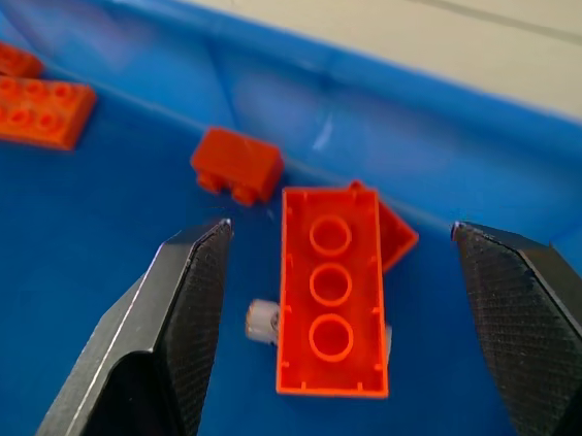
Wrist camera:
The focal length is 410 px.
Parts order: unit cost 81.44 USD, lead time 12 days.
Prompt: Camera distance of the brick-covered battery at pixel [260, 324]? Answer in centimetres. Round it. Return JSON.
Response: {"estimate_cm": 14}

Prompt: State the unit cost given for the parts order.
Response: The unit cost is 81.44 USD.

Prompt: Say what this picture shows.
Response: A gripper is poised over orange-red toy bricks in a blue container, with a pale cylindrical object partly hidden under one of the bricks.

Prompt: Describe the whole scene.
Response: Several orange-red toy bricks lie on the floor of a blue container, and the one in the middle is upside down with its hollow underside showing. A pale cylinder pokes out from beneath that brick. Dark textured gripper fingers reach in from either side, and a pale surface is visible beyond the container's rim.

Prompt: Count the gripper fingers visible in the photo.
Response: Two gripper fingers

